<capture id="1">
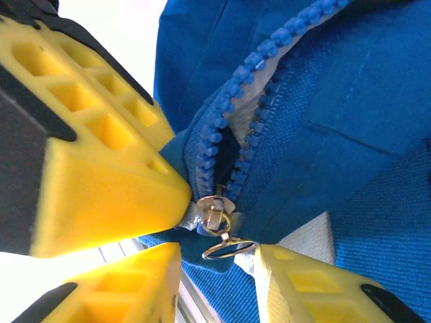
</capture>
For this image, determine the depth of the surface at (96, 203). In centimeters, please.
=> 6.4 cm
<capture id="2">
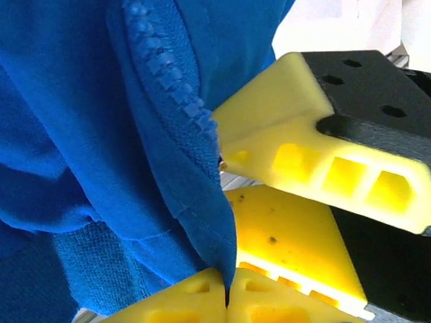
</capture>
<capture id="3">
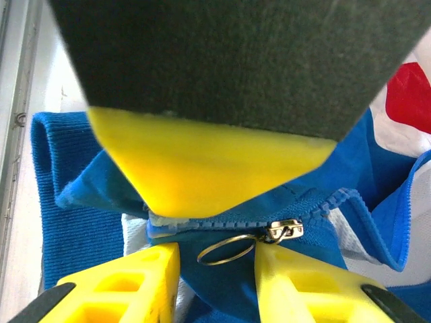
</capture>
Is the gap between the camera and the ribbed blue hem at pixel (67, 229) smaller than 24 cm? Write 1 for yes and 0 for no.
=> 1
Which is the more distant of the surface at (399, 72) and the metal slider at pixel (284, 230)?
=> The surface at (399, 72)
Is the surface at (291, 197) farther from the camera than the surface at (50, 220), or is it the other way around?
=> The surface at (50, 220)
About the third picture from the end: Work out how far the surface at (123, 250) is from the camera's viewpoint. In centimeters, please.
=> 24.4 cm
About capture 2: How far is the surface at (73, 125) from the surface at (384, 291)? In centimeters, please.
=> 10.9 cm
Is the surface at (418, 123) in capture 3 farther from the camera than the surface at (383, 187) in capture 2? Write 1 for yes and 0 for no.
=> 1
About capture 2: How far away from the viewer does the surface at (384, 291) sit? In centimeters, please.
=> 11.3 cm
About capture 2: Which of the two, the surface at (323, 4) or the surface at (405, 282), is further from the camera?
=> The surface at (323, 4)
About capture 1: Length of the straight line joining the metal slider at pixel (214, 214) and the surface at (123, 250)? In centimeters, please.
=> 19.7 cm
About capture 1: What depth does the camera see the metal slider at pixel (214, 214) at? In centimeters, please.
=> 7.8 cm
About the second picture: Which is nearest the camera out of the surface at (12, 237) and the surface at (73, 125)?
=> The surface at (73, 125)
